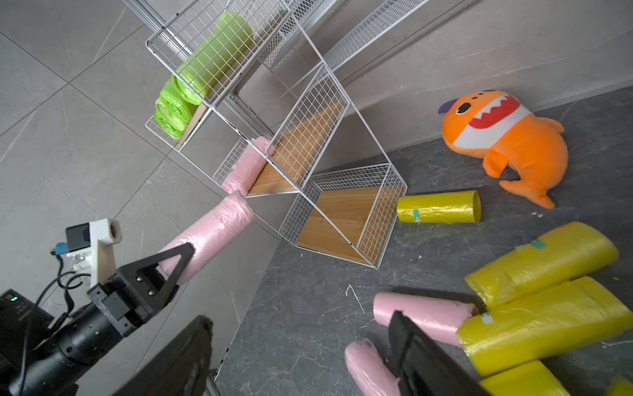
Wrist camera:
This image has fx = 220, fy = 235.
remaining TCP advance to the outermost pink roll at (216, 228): 7.4 in
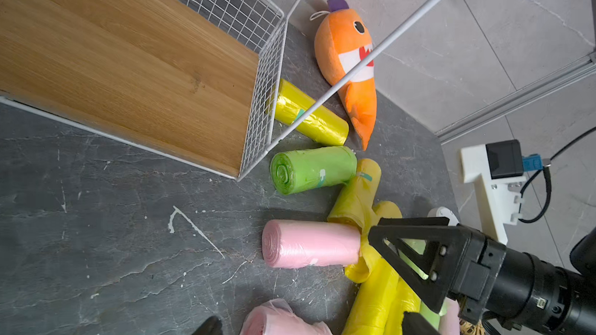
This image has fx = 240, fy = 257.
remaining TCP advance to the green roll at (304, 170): 8.7 in
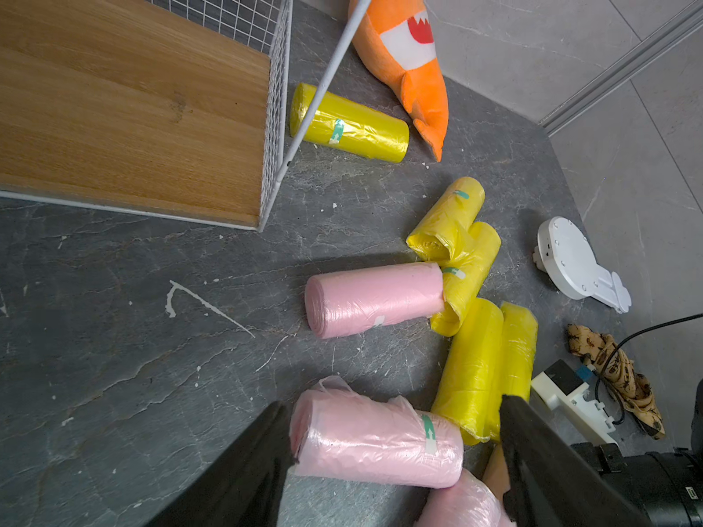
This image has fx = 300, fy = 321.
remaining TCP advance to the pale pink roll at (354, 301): 5.3 in
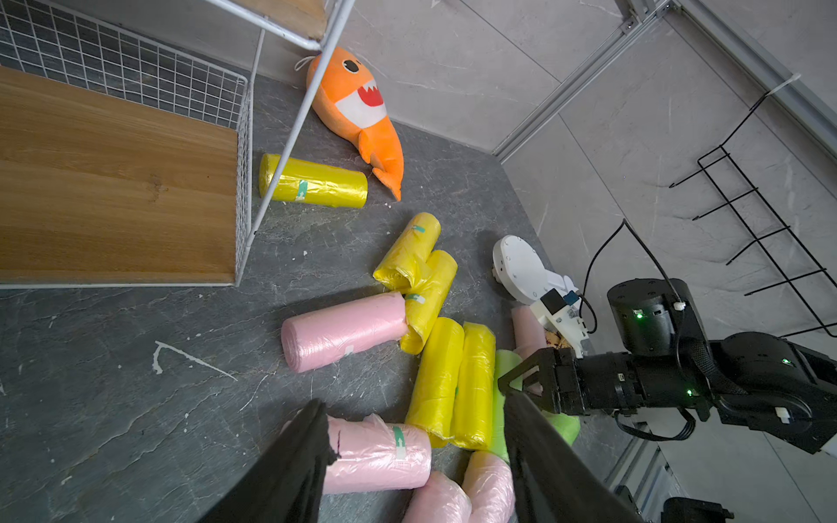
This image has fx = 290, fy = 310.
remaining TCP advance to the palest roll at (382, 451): 3.7 in
